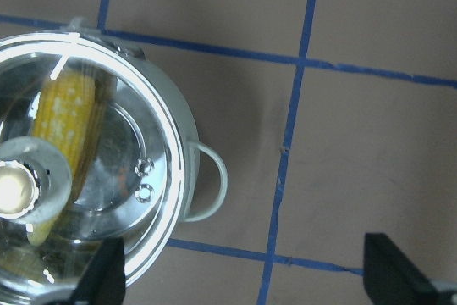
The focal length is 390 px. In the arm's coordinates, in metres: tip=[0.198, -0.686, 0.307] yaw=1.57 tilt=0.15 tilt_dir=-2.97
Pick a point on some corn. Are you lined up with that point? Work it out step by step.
Corn: at (67, 97)
Going straight down, the gripper lands at: (230, 160)
Error right in the picture: about -0.158 m
Error up in the picture: about 0.074 m
Picture right, in the arm's axes = (cos(yaw), sin(yaw)) = (cos(1.57), sin(1.57)) = (0.001, 1.000)
Picture up, in the arm's axes = (-sin(yaw), cos(yaw)) = (-1.000, 0.001)
Move = error right * picture right + error up * picture up = -0.158 * (0.001, 1.000) + 0.074 * (-1.000, 0.001) = (-0.074, -0.158) m
Target = tip + move = (0.198, -0.686) + (-0.074, -0.158) = (0.124, -0.844) m
Length of the move = sqrt((-0.074)^2 + (-0.158)^2) = 0.174 m
Lined up (within 0.02 m)? 0.174 >= 0.02, so no
